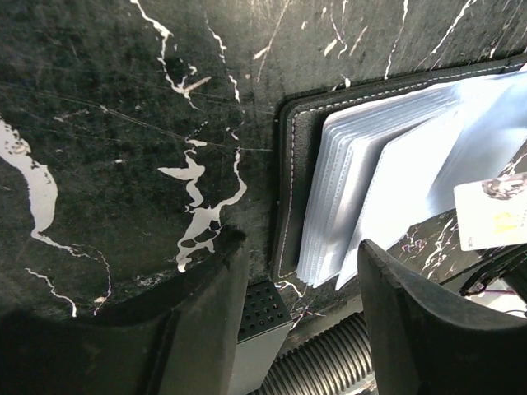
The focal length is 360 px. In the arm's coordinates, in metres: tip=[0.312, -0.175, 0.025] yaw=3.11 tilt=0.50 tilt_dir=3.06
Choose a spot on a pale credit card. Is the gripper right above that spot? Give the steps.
Pale credit card: at (524, 206)
Going straight down, the gripper lands at: (296, 236)
Gap right in the image ≈ 0.107 m
Gap up in the image ≈ -0.008 m, ignoring height (the point only appears above the landing spot because of the viewpoint)
Image right, in the arm's axes = (cos(yaw), sin(yaw)) = (cos(3.11), sin(3.11)) = (-1.000, 0.032)
Image up, in the arm's axes = (-sin(yaw), cos(yaw)) = (-0.032, -1.000)
Move = gap right × image right + gap up × image up = 0.107 × (-1.000, 0.032) + (-0.008) × (-0.032, -1.000) = (-0.107, 0.011) m
Target = tip + move = (0.312, -0.175) + (-0.107, 0.011) = (0.205, -0.164) m
Length of the move = √((-0.107)² + 0.011²) = 0.108 m
Lined up (within 0.02 m)? 0.108 ≥ 0.02, so no
